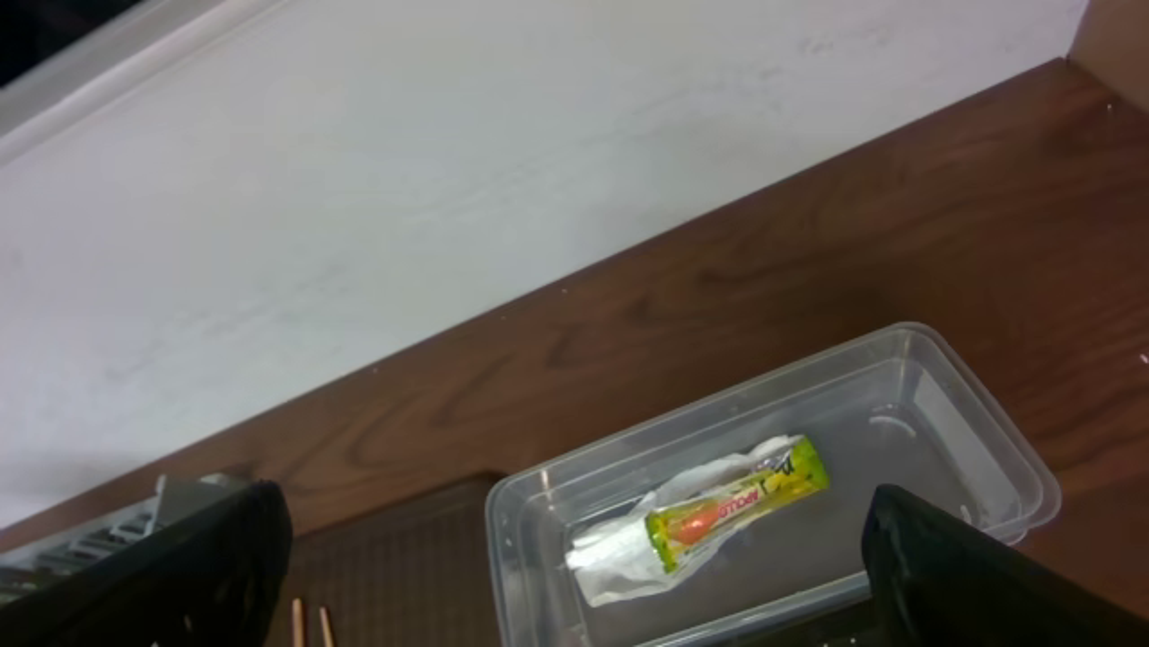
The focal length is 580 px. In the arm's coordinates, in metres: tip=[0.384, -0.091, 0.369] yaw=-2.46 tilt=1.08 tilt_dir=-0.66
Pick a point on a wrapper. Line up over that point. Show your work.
Wrapper: at (726, 513)
Going straight down, the gripper lands: below the image
Offset right in the image ≈ -0.024 m
Offset up in the image ≈ 0.101 m
Image right, in the arm's axes = (cos(yaw), sin(yaw)) = (cos(-2.46), sin(-2.46)) = (-0.777, -0.630)
Image up, in the arm's axes = (-sin(yaw), cos(yaw)) = (0.630, -0.777)
Move = offset right × image right + offset up × image up = -0.024 × (-0.777, -0.630) + 0.101 × (0.630, -0.777) = (0.082, -0.063) m
New position = tip + move = (0.384, -0.091) + (0.082, -0.063) = (0.466, -0.154) m
Distance to move = √(0.082² + (-0.063)²) = 0.103 m
Lined up already (within 0.02 m)? 0.103 ≥ 0.02, so no
